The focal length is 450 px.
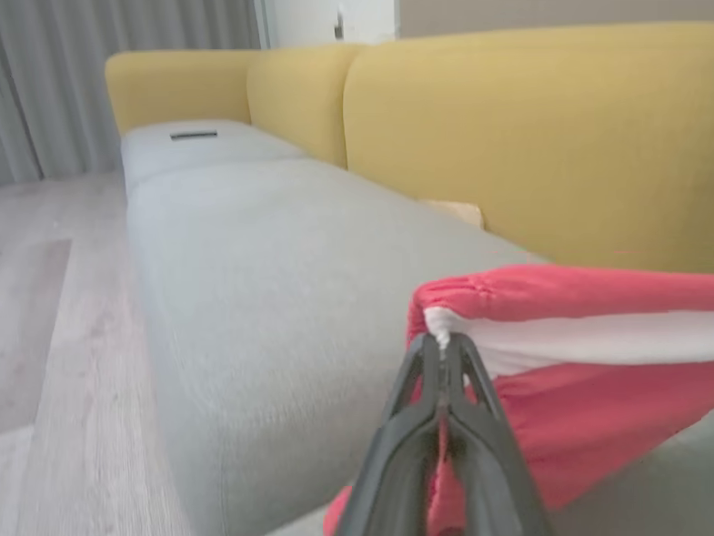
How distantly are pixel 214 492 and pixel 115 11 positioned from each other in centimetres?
337.4

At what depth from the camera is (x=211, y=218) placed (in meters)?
0.865

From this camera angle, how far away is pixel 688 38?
0.520m

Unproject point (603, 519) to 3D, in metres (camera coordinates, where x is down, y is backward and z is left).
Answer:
(0.149, -0.229, -0.144)

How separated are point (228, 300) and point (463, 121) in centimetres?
59.7

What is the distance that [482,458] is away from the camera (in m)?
0.069

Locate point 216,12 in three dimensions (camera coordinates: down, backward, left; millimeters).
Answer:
(-1663, -3220, 892)

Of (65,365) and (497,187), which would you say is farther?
(65,365)

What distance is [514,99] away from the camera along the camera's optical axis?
2.502ft

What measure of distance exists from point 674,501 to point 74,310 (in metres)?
1.525

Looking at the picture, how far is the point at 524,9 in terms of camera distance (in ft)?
3.574

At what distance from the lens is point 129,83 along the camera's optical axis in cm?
239.8

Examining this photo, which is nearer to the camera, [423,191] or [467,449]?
[467,449]

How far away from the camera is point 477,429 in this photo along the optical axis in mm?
73

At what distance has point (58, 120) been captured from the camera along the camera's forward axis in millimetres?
3078

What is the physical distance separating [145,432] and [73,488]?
140mm

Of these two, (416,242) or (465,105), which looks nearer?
(416,242)
